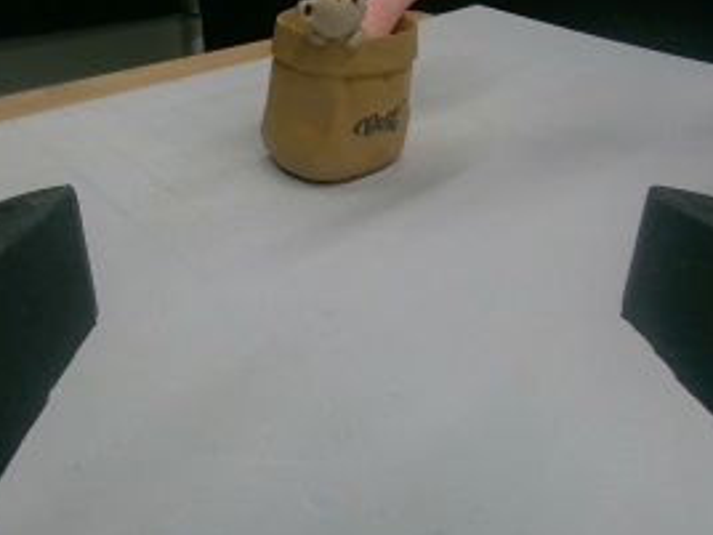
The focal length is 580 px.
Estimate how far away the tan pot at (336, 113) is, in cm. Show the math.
Real size ~ 7.5 cm
Edges: (271, 90), (408, 105)
Size in the image = sqrt((408 - 271)**2 + (105 - 90)**2) = 138 px
Distance from the camera = focal length * real size / size in the image = 580 * 7.5 / 138 = 31.5 cm
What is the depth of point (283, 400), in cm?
19.5
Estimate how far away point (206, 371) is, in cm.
20.4
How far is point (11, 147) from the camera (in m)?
0.343
